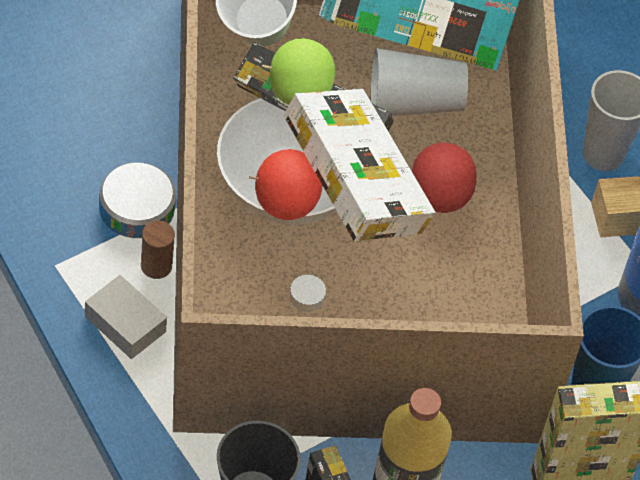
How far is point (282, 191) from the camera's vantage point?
2.593 metres

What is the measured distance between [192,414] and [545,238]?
420mm

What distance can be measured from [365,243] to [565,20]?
422 millimetres

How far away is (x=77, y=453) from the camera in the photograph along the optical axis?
3.543 metres

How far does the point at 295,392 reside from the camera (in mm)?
2498

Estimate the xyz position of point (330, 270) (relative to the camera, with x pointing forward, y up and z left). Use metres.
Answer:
(2.692, -0.034, -0.012)

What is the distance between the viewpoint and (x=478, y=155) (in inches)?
110.23

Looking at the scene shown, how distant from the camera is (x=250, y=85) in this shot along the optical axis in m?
2.702

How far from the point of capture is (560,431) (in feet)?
7.993

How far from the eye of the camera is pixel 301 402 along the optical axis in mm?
2516

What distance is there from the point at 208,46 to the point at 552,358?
0.646 metres

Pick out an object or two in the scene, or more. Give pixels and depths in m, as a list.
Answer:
- box (358, 164): 2.572 m
- block (125, 316): 2.602 m

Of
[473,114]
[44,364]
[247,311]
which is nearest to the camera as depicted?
[247,311]

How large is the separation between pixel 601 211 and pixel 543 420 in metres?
0.301

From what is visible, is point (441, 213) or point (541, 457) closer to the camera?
point (541, 457)

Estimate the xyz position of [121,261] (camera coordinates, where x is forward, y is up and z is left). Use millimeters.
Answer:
(2677, -24, 219)

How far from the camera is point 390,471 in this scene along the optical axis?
244.7 centimetres

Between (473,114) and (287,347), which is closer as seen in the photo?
(287,347)
